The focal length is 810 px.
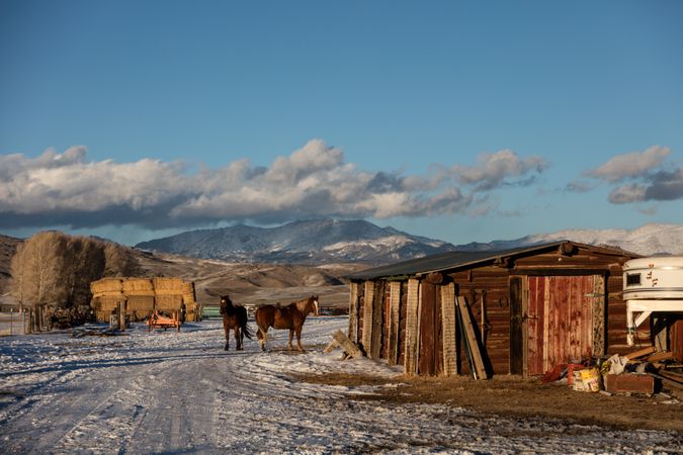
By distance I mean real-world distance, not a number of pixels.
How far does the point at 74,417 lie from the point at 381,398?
6.60 m

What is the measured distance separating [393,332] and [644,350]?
8138mm

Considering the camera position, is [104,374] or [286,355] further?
[286,355]

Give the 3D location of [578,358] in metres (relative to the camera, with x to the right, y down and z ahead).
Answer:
(6.47, 3.58, 22.02)

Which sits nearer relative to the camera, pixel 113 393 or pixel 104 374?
pixel 113 393

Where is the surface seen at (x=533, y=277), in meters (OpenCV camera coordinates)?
(5.26, 1.37, 22.03)

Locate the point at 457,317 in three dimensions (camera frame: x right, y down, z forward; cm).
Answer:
(316, 246, 2188)

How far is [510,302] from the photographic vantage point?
2197 cm

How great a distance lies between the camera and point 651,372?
19.0 meters

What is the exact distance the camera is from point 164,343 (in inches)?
1449

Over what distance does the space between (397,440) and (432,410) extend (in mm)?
3555

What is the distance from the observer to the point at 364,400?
17.5 m

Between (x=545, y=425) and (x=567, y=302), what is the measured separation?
826 cm

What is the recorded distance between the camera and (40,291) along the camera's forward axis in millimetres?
69375

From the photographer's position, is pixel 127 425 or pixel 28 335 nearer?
pixel 127 425

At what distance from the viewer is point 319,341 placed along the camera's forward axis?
37812 millimetres

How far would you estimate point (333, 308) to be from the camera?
77.6m

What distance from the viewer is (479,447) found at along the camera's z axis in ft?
39.7

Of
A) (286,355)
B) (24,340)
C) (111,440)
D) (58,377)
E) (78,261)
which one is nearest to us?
(111,440)

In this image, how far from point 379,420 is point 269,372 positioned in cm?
913

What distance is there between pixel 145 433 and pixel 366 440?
11.9 feet

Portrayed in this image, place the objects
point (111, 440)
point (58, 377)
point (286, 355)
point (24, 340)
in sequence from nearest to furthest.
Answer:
point (111, 440), point (58, 377), point (286, 355), point (24, 340)

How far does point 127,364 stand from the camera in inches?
1019
